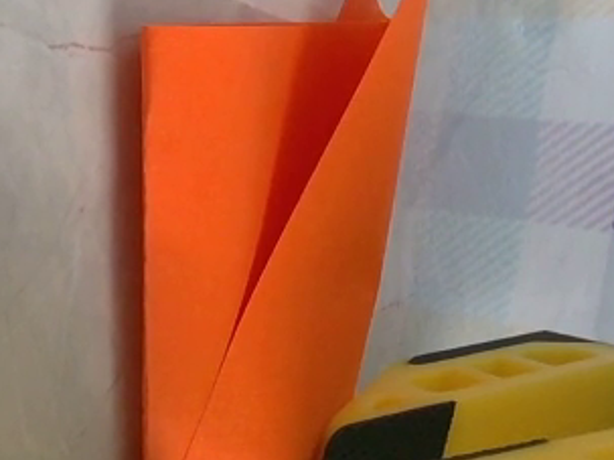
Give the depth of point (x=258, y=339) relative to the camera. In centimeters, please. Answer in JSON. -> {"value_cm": 10.6}
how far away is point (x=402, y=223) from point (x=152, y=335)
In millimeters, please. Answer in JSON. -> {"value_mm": 93}
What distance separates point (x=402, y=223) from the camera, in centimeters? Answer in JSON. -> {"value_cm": 17.4}
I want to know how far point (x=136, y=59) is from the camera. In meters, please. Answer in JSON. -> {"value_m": 0.084}
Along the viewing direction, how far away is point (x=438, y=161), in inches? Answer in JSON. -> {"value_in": 7.5}
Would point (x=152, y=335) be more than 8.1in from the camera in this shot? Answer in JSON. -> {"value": false}
